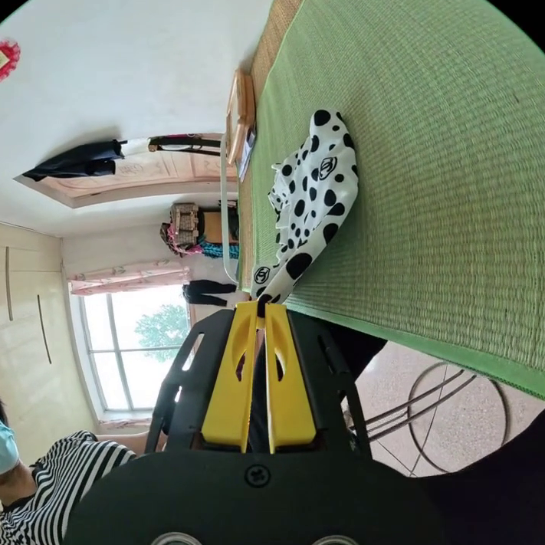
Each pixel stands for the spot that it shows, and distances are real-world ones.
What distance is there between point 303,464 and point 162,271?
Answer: 338 cm
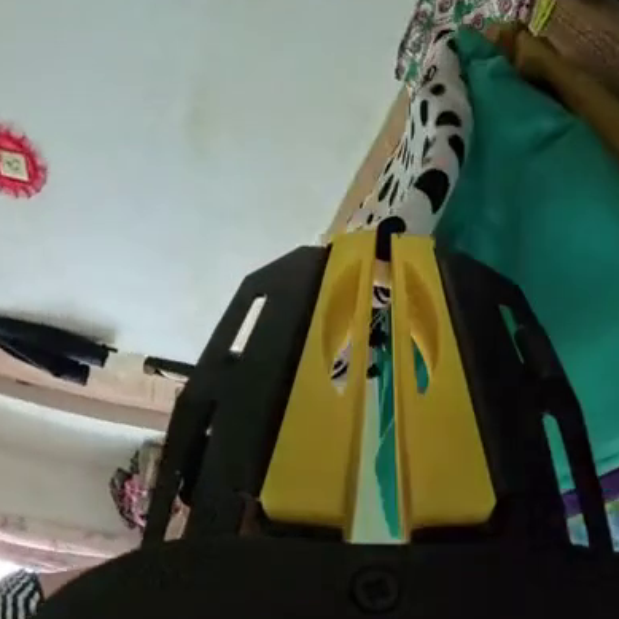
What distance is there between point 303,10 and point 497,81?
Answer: 84 cm
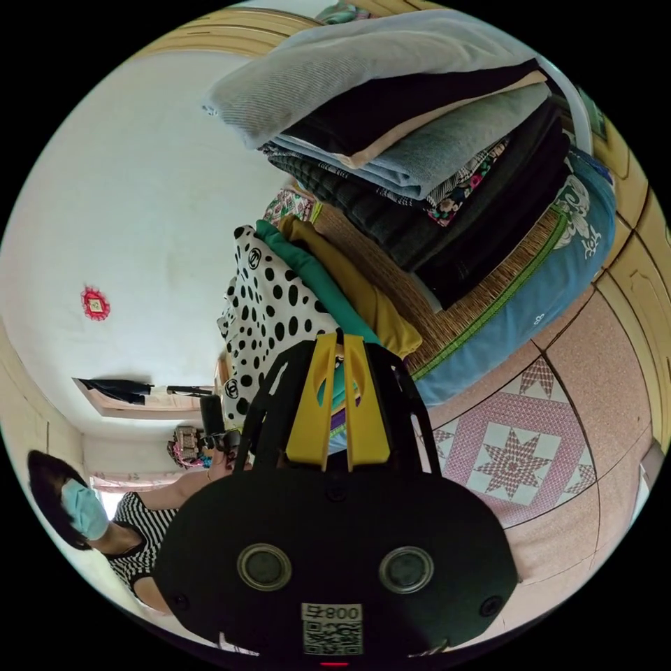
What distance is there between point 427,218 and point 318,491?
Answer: 18 cm
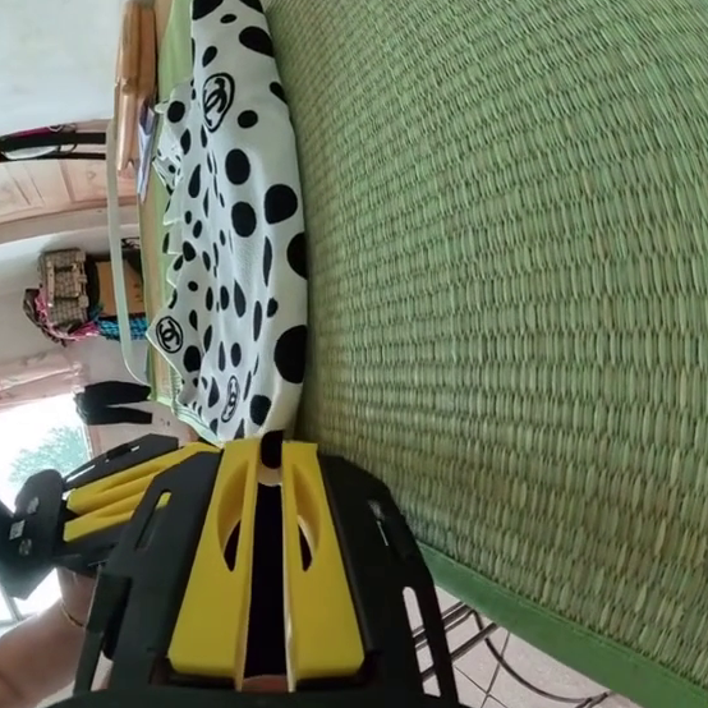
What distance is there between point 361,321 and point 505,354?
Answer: 7 cm
